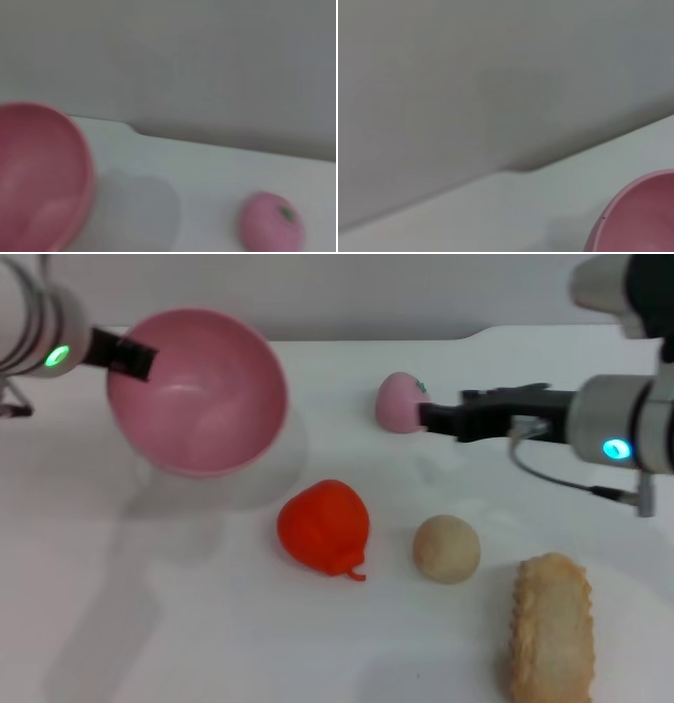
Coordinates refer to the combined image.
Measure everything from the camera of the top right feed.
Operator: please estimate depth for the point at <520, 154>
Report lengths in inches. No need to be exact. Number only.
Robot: 18
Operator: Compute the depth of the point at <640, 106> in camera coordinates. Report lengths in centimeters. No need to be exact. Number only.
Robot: 45
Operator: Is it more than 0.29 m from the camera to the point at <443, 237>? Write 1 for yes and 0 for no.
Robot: 1
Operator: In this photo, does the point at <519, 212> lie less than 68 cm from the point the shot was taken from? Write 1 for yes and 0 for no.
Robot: 1
